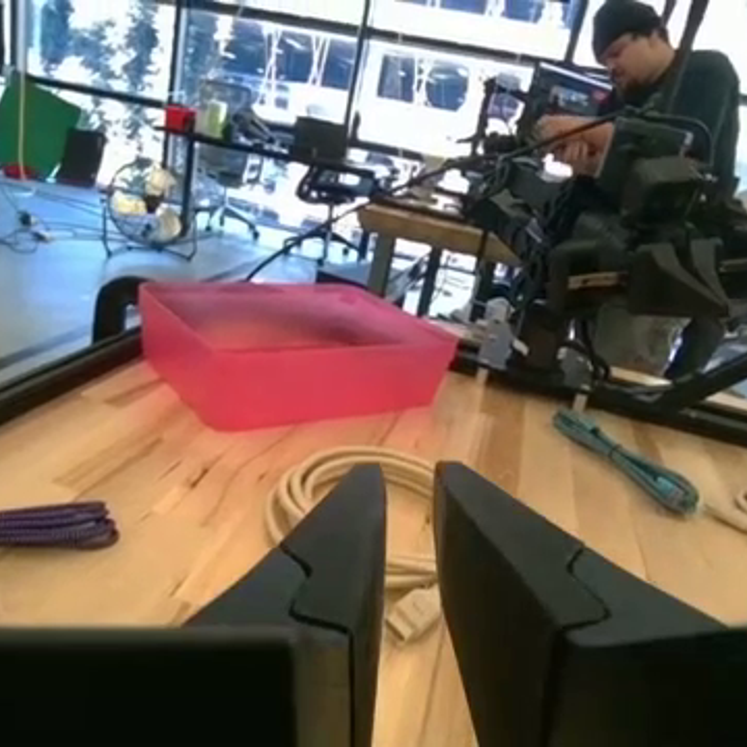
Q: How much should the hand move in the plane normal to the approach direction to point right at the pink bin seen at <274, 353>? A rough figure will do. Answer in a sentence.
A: Aligning the claw with the pink bin seen at <274, 353> in gripper coordinates takes 7 centimeters left and 10 centimeters down.
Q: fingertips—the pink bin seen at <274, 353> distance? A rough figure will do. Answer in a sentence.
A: The gap from the gripper tips to the pink bin seen at <274, 353> is around 40 centimeters.
